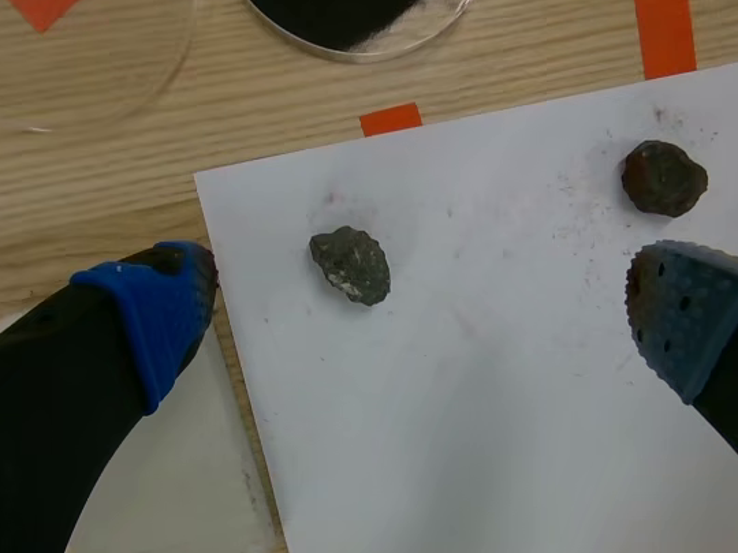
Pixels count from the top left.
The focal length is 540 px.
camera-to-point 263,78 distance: 173 mm.
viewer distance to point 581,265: 191 mm.
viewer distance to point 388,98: 178 mm.
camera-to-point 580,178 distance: 187 mm.
